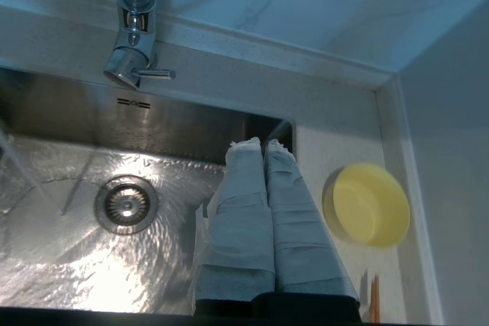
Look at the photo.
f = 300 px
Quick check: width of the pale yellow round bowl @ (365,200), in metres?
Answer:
Best guess: 0.130 m.
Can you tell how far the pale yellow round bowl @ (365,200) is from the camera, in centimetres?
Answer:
That's 46.6 cm.
